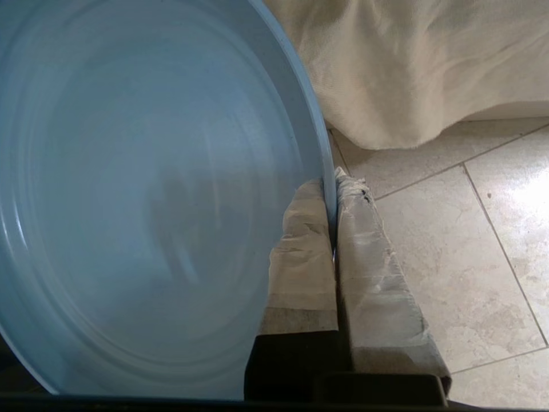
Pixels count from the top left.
Input: I'm checking: the spot at [495, 272] further than 100 cm from the camera? (yes/no)
Output: No.
Input: Please identify which of the spot at [460, 238] and the spot at [21, 171] is nearest the camera.
Output: The spot at [21, 171].
Input: In this photo, does the spot at [96, 90] lie less than 10 cm from the point the shot was taken from? (yes/no)
Output: No.
Input: How far from the camera would you say the spot at [146, 334] is?
Output: Roughly 18.9 cm.
